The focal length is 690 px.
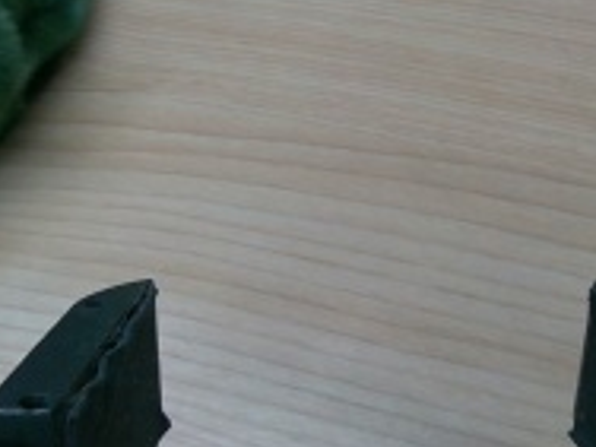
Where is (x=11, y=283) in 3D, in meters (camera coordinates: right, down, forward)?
(-0.070, 0.015, 0.168)

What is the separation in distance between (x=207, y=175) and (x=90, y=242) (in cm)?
3.4

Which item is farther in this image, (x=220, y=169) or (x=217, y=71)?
(x=217, y=71)

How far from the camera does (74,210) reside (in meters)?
0.180

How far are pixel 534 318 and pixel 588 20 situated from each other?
0.100 meters

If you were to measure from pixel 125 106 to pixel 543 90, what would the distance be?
11.6cm

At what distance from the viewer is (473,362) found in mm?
139

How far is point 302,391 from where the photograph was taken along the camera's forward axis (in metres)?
0.140

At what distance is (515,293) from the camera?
147mm

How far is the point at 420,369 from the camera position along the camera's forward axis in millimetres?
139

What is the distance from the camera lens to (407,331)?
14.5 centimetres

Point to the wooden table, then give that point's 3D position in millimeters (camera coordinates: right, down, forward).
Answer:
[524,106], at (59, -30, 181)

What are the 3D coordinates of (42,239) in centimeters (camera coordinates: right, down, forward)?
(-6.5, 0.4, 17.6)

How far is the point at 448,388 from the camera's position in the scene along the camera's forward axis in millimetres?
136

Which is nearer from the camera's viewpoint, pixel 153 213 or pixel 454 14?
pixel 153 213

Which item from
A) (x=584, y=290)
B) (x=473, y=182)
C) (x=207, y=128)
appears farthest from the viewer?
(x=207, y=128)

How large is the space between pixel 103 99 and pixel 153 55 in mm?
22

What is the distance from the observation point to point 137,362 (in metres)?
0.087
